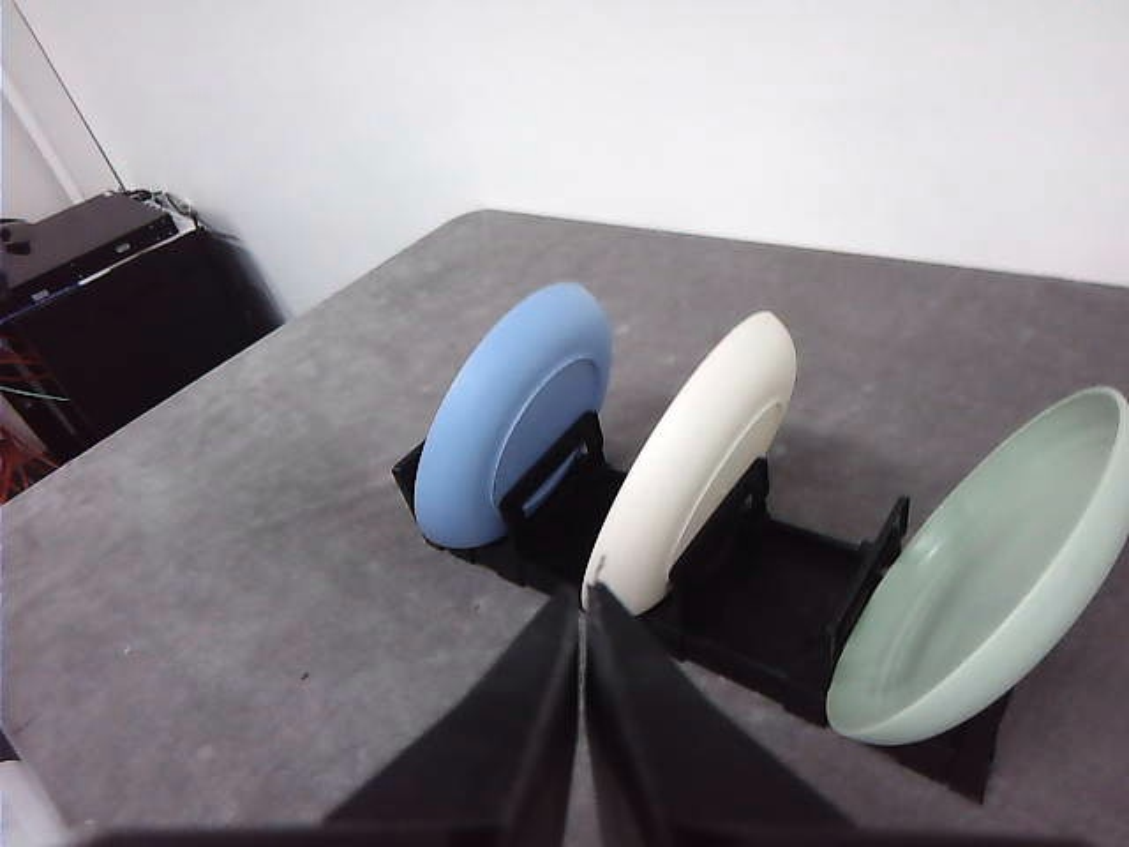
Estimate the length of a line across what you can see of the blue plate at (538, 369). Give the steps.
Physical size ≈ 18.4 cm
Edges: (422, 529), (595, 302)
Size in the image = √((595 - 422)² + (529 - 302)²) = 285 px
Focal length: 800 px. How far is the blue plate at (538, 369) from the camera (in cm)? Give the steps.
Distance = focal length · physical size / size in the image = 800 · 18.4 / 285 = 51.6 cm
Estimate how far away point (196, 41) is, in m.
1.333
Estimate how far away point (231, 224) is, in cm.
169.0
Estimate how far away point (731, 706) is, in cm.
45.4
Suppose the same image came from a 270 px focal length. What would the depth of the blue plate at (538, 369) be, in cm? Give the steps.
Distance = focal length · physical size / size in the image = 270 · 18.4 / 285 = 17.4 cm
